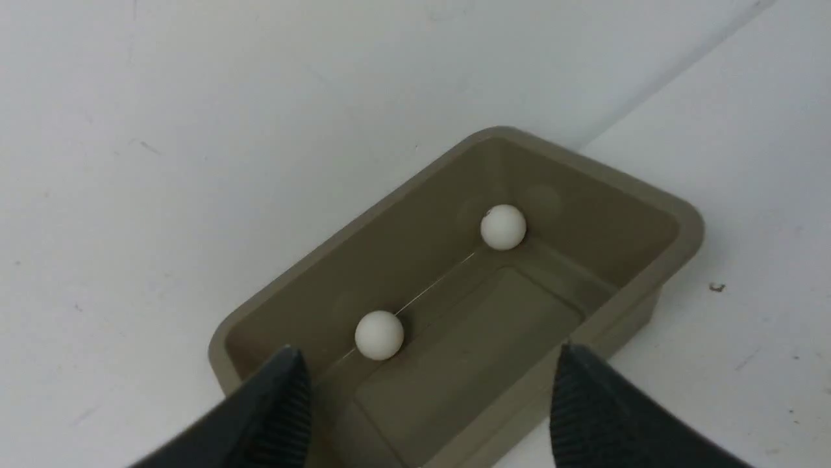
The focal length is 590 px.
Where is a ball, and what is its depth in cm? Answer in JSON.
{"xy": [379, 332], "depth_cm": 47.3}
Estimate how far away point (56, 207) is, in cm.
36.6
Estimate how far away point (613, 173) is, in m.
0.434
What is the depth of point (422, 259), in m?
0.506
